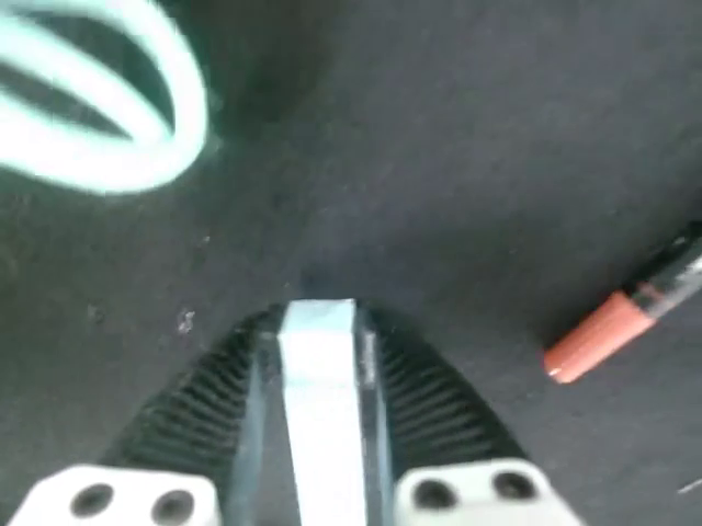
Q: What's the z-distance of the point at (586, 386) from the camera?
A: About 14.3 cm.
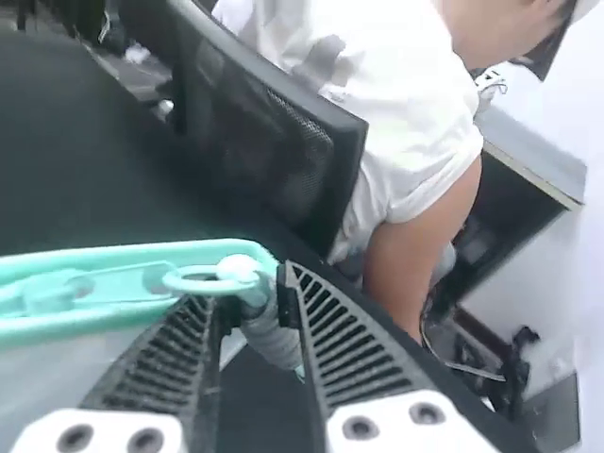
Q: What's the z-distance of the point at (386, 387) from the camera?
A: About 8.7 cm.
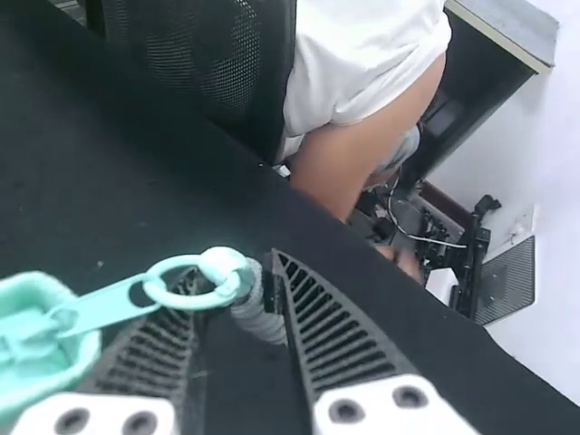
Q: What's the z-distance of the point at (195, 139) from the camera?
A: About 36.6 cm.
